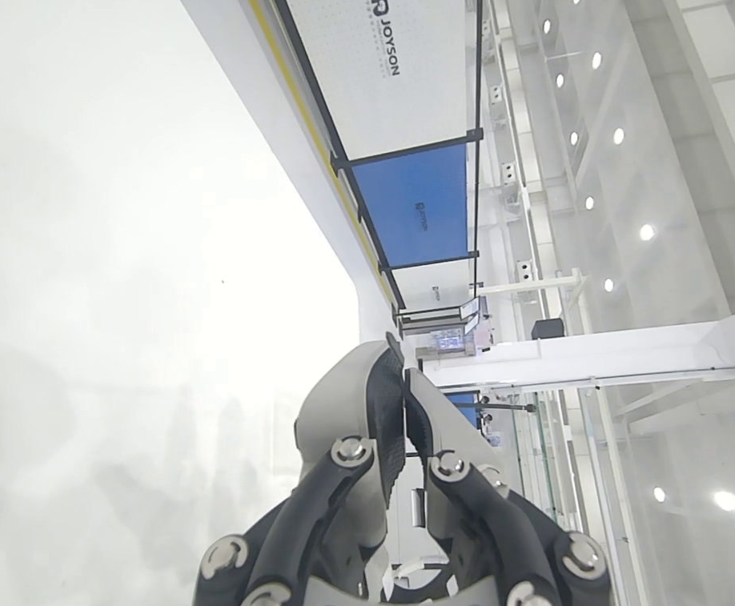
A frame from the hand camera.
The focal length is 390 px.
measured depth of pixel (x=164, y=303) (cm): 28
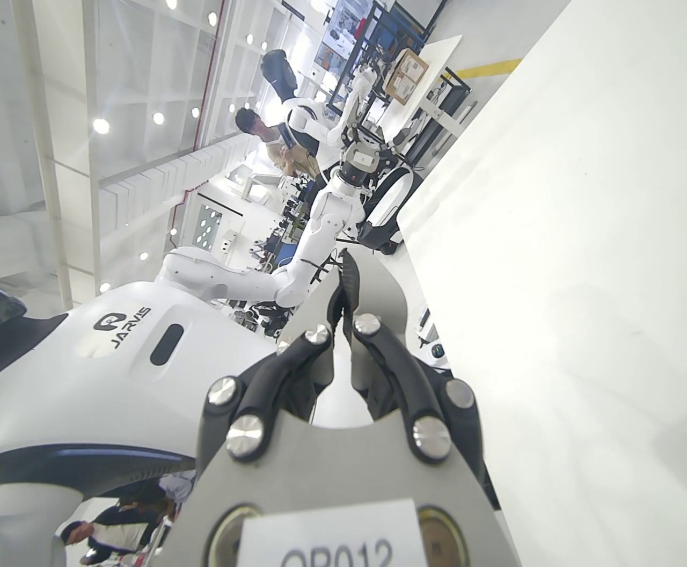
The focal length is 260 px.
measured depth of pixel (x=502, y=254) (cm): 35
